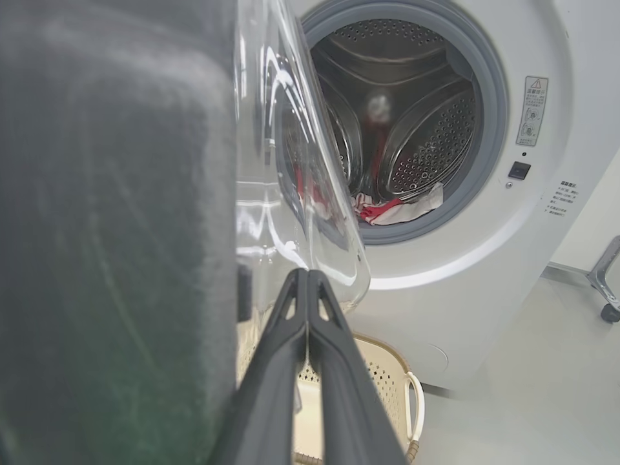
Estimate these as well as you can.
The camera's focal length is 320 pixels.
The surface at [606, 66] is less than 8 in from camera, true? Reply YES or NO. NO
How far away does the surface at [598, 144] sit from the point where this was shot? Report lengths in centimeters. The depth is 37.8 cm.
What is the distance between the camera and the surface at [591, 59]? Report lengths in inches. Approximately 13.5 in.
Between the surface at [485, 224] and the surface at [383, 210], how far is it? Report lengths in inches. The distance is about 6.3 in.
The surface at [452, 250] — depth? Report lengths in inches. The depth is 19.5 in.
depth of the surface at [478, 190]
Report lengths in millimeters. That's 450 mm.
